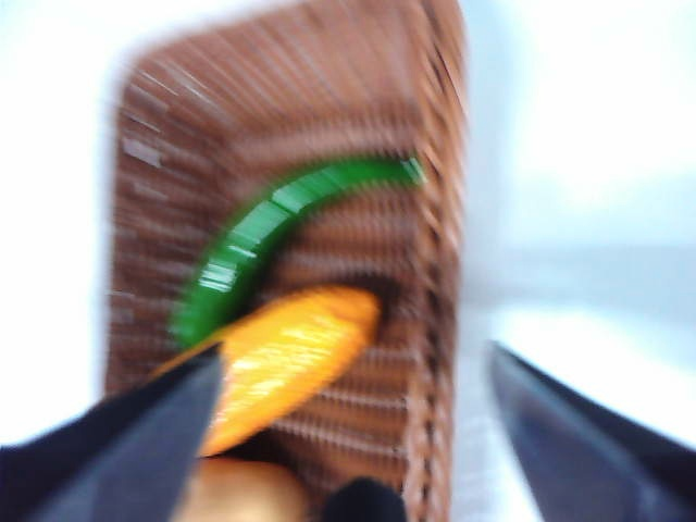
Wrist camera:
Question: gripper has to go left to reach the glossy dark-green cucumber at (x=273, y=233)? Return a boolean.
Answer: true

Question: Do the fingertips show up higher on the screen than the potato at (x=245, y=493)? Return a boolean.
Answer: True.

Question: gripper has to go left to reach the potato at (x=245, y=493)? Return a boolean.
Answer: true

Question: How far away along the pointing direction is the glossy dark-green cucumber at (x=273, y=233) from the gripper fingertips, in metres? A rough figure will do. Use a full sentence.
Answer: The forward offset of the glossy dark-green cucumber at (x=273, y=233) from the gripper's fingertips along the gripper's pointing direction is 0.12m.

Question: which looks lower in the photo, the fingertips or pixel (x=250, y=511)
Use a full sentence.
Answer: Pixel (x=250, y=511) is lower in the photo.

